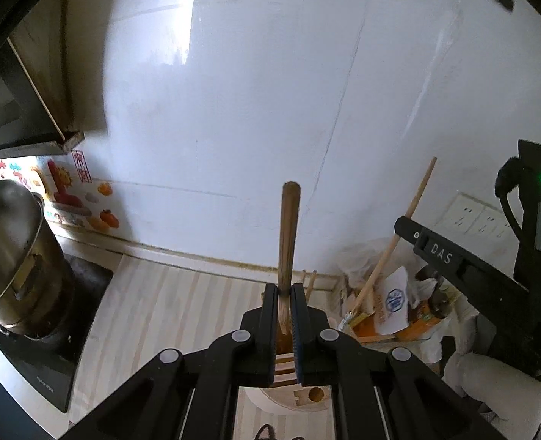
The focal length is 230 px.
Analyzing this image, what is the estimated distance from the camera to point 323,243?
1.420 ft

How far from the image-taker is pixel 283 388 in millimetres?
207

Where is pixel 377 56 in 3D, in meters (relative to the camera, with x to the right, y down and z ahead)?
(0.120, -0.192, 0.199)

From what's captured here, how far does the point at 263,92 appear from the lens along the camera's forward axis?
25.3 centimetres

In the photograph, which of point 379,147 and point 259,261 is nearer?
point 379,147

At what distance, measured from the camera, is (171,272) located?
1.654 ft

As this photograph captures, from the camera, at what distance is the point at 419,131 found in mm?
254

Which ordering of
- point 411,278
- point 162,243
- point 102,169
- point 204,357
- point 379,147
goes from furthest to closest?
point 162,243 → point 411,278 → point 102,169 → point 379,147 → point 204,357

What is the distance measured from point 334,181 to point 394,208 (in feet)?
0.399

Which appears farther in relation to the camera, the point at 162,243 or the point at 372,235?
the point at 162,243

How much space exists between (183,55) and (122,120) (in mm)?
146

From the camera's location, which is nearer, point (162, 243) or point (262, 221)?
point (262, 221)

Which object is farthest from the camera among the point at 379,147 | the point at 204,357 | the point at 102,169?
the point at 102,169

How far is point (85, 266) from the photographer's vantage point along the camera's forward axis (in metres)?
0.458

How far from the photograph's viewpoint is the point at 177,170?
34.6 cm

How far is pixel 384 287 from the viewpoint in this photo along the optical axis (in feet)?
1.258

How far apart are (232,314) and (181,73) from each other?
0.446 meters

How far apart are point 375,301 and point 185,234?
15.68 inches

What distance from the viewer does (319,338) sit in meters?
0.069

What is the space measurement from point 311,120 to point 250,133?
0.082 m

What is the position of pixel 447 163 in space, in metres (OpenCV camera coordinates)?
(0.274, -0.091, 0.277)

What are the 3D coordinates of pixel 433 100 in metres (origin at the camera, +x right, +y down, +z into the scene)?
(0.210, -0.160, 0.219)

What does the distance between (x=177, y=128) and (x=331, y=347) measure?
324mm
